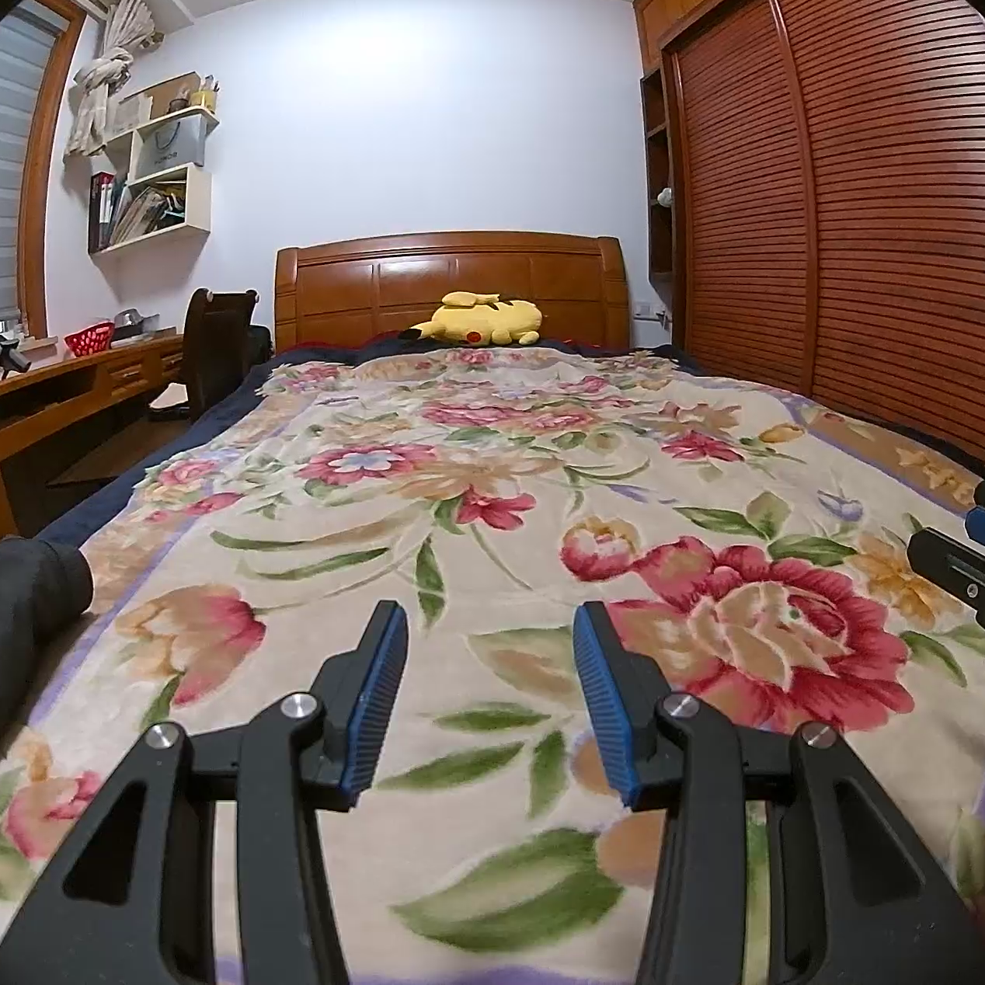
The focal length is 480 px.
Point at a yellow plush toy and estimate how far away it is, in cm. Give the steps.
Location: (482, 321)
Edge pixels: (430, 317), (543, 323)
Size in the image = √((543 - 430)² + (323 - 317)²) = 113 px
Physical size ≈ 41.3 cm
Depth = focal length × physical size / size in the image = 480 × 41.3 / 113 = 175.4 cm
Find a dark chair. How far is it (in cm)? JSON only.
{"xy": [218, 341], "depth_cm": 118.3}
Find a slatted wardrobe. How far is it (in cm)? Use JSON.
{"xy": [847, 209], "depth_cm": 73.2}
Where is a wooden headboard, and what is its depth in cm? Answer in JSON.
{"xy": [451, 287], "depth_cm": 178.4}
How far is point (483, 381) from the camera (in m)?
1.361
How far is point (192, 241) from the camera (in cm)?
159.8
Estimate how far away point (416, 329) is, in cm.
155.8
